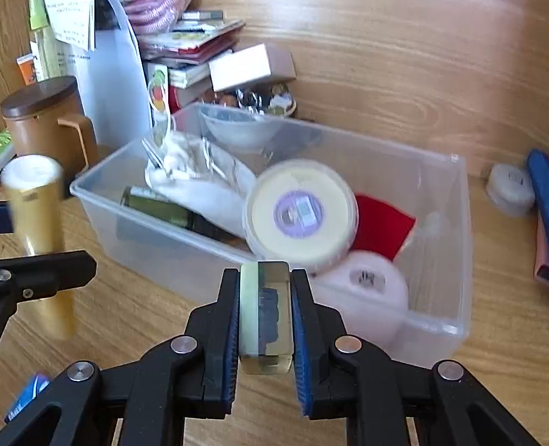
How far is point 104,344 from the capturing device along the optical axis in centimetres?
19.7

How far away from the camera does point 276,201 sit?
20.1 centimetres

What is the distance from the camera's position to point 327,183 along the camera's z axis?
19.9 centimetres

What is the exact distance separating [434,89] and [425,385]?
0.338 m

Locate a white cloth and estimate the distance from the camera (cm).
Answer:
(206,179), 22.4 cm

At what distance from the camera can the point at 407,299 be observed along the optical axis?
0.185 metres

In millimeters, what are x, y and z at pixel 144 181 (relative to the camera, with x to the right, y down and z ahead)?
(-112, -35, 272)

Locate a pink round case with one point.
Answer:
(361,288)

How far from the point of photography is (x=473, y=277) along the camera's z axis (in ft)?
0.803

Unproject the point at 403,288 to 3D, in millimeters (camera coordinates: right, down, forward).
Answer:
(76, 40, 186)

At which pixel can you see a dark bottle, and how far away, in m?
[168, 211], 0.239 m

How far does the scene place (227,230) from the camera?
25.1cm

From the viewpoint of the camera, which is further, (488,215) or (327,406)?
(488,215)

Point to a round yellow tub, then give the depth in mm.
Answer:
[300,211], 196 mm

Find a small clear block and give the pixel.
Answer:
(266, 310)

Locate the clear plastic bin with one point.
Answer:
(464,249)

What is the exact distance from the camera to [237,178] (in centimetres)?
28.7

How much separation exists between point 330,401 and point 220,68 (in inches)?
13.31

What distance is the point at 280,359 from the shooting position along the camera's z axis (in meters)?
0.099

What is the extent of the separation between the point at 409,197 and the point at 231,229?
15.2cm

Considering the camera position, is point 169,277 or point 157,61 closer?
point 169,277

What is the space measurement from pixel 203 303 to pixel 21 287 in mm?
132

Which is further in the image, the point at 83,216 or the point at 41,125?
the point at 83,216
